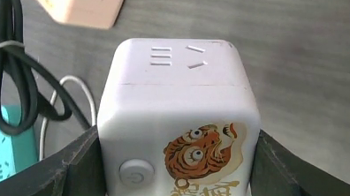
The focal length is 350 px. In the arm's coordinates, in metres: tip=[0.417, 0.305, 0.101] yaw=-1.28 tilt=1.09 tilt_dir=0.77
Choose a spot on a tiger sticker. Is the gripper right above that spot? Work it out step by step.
Tiger sticker: at (200, 161)
Going straight down, the gripper lands at: (272, 127)
Gap right in the image ~ 0.021 m (measured in the arm's xy plane; from this camera angle, the point appears left of the landing spot)
Gap up in the image ~ -0.007 m
Image right, in the arm's axes = (cos(yaw), sin(yaw)) = (cos(-1.28), sin(-1.28)) = (0.287, -0.958)
Image up, in the arm's axes = (-sin(yaw), cos(yaw)) = (0.958, 0.287)
Move = gap right * image right + gap up * image up = 0.021 * (0.287, -0.958) + (-0.007) * (0.958, 0.287) = (-0.001, -0.022) m
Goal = tip + move = (0.417, 0.305) + (-0.001, -0.022) = (0.416, 0.283) m
Distance to move = sqrt((-0.001)**2 + (-0.022)**2) = 0.022 m
Lined up (within 0.02 m)? 0.022 >= 0.02, so no
